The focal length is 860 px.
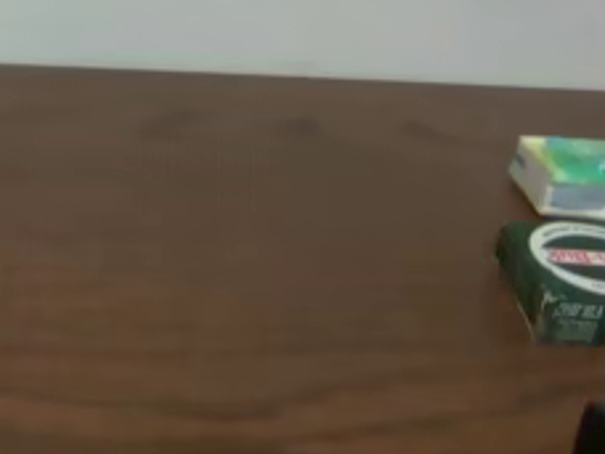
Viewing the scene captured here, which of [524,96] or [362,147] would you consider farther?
[524,96]

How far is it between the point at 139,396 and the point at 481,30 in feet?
1.321

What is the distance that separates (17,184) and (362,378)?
21.8 centimetres

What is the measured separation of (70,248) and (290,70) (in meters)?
0.266

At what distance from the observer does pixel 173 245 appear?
0.432 m

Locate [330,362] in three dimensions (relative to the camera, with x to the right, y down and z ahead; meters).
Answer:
(0.010, 0.057, 0.377)

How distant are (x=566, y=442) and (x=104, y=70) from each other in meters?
0.390

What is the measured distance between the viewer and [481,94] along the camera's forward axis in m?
0.642

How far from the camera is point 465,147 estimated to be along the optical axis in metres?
0.568

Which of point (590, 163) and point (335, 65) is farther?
point (335, 65)

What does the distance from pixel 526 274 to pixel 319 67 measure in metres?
0.263

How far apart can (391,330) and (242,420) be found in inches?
3.59

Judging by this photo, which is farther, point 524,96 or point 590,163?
point 524,96

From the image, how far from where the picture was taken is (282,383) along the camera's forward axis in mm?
361

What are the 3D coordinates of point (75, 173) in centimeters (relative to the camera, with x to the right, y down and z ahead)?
(-12.9, -3.0, 47.7)

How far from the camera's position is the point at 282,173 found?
0.509 m

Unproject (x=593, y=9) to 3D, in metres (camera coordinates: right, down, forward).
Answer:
(0.193, -0.150, 0.638)

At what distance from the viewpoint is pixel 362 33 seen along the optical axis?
62.1 cm

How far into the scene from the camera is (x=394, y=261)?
0.449m

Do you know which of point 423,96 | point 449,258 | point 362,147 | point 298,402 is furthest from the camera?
point 423,96

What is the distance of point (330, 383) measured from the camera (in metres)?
0.366

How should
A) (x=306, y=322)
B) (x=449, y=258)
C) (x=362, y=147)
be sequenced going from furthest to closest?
(x=362, y=147)
(x=449, y=258)
(x=306, y=322)

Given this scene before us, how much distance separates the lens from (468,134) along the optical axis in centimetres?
58.4
